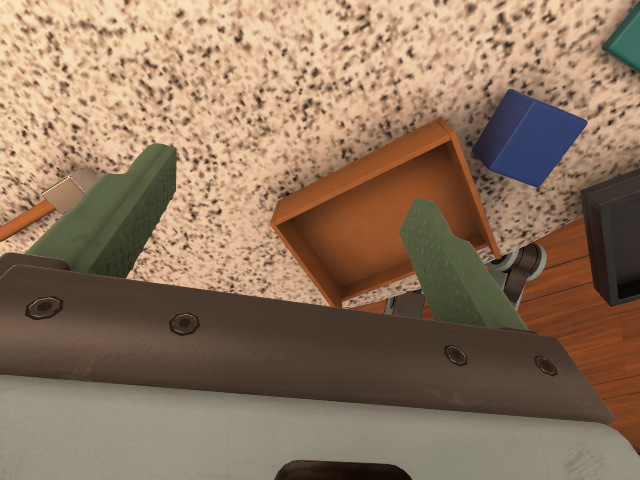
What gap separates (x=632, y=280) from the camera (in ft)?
1.25

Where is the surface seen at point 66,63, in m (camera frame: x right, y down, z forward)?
(-0.225, -0.157, 0.308)

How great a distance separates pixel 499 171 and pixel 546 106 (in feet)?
0.18

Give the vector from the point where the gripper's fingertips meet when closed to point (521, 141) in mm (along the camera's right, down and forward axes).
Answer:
(169, -58, 124)

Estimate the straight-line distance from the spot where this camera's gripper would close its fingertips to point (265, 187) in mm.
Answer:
221

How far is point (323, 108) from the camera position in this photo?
31.7cm

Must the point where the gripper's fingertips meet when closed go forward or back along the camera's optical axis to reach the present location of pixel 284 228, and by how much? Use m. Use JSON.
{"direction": "forward", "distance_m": 0.195}

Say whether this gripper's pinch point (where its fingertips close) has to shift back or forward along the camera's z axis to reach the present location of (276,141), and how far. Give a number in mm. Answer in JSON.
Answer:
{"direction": "forward", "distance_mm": 186}

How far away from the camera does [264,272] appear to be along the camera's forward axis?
427 mm

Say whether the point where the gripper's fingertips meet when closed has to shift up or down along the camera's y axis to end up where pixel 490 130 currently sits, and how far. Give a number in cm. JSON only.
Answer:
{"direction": "up", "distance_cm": 7.6}

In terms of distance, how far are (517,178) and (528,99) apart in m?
0.06

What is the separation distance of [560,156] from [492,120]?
0.06 meters

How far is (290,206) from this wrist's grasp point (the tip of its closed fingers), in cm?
18.7

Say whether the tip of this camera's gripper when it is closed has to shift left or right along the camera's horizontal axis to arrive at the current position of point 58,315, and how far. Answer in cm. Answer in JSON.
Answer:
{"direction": "left", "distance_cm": 3.1}

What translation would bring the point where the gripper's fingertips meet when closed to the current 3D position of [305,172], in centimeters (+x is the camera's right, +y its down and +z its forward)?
(-0.6, -4.8, 20.1)

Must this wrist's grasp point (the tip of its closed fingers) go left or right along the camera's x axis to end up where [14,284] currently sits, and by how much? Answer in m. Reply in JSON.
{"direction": "left", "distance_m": 0.040}

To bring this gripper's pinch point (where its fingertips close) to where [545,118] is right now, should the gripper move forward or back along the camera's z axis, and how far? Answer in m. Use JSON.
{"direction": "forward", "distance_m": 0.114}

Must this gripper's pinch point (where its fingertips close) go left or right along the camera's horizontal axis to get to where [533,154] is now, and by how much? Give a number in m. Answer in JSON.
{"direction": "right", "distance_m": 0.182}

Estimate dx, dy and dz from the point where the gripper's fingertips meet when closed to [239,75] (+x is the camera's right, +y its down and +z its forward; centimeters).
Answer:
(-6.2, -12.5, 15.5)

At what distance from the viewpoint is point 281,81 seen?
307 mm
